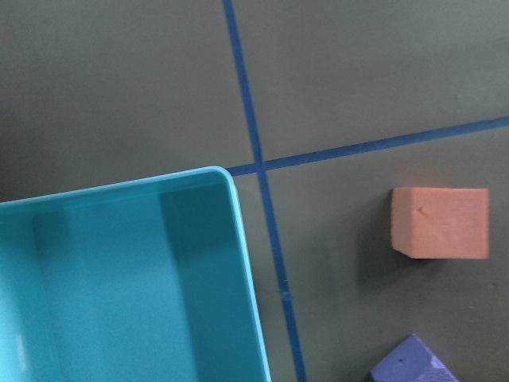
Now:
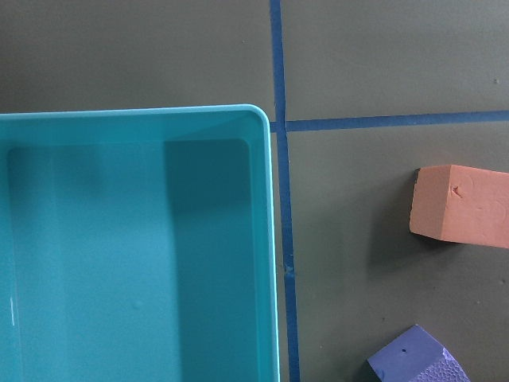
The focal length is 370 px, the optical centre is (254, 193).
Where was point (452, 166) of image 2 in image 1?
[414, 189]
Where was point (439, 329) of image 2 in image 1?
[435, 336]
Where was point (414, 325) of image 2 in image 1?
[411, 335]
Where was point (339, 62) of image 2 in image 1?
[306, 102]
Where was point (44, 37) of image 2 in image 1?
[51, 120]
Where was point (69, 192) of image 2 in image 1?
[87, 248]
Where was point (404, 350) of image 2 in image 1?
[401, 360]
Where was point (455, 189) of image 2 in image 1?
[419, 209]
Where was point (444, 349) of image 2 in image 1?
[434, 358]
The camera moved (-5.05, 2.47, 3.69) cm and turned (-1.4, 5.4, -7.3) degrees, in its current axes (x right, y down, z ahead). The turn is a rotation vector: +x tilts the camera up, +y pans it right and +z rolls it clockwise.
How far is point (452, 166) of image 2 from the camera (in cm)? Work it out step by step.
In image 1: (414, 189)
Lens distortion: small
Corrected for the turn = (414, 189) rotated by (1.4, -5.4, 7.3) degrees = (374, 198)
Disparity in x = 374 - 452 = -78 px
Pixels from centre = 374 - 254 = 120 px
Depth = (focal length * move right - pixels from centre * move ahead) / disparity = (370 * (-5.05) - 120 * 3.69) / (-78) = (-1868.5 - 442.8) / (-78) = -2311.3 / (-78) = 29.6 cm
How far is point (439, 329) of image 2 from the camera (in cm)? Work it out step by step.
In image 1: (435, 336)
Lens distortion: small
Corrected for the turn = (435, 336) rotated by (1.4, -5.4, 7.3) degrees = (374, 339)
Disparity in x = 374 - 439 = -65 px
Pixels from centre = 374 - 254 = 120 px
Depth = (focal length * move right - pixels from centre * move ahead) / disparity = (370 * (-5.05) - 120 * 3.69) / (-65) = (-1868.5 - 442.8) / (-65) = -2311.3 / (-65) = 35.6 cm
